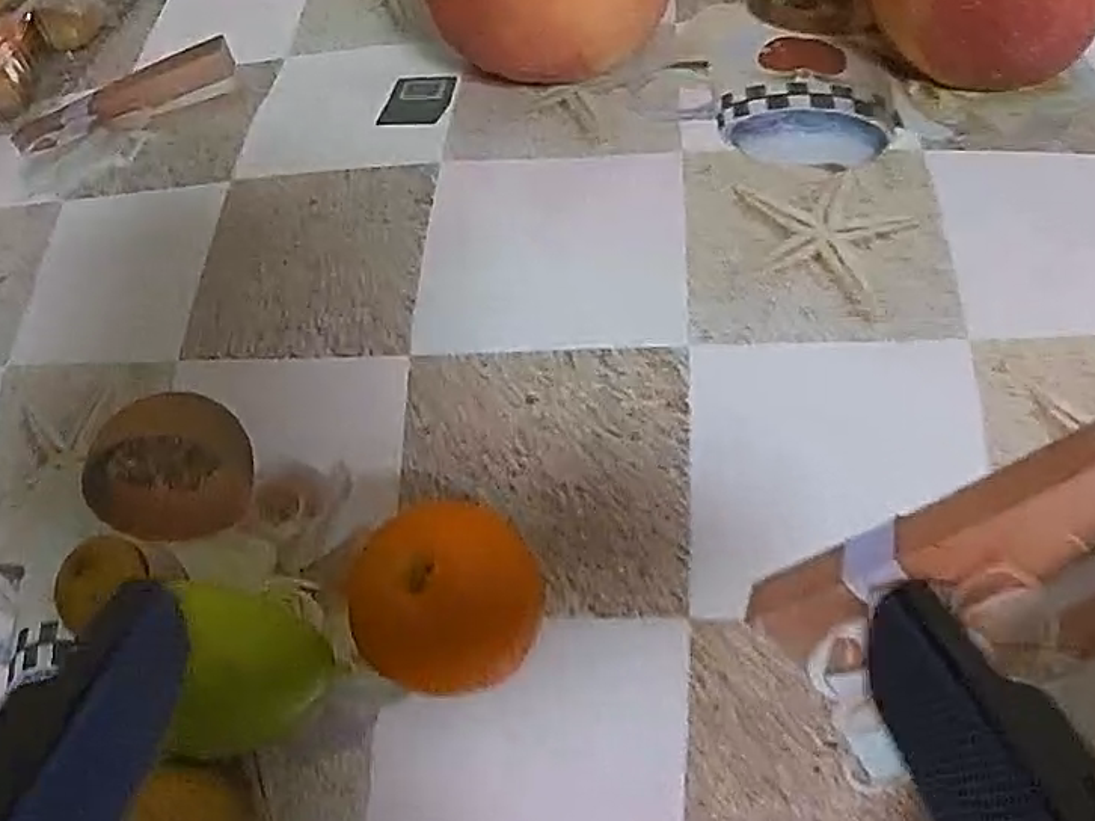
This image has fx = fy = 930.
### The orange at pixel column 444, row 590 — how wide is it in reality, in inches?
1.5 inches.

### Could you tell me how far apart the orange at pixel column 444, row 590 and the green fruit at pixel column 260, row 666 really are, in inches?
1.6 inches.

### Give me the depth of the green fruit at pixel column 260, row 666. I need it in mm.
169 millimetres.

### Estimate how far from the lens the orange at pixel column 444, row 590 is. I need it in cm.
16.6 centimetres.

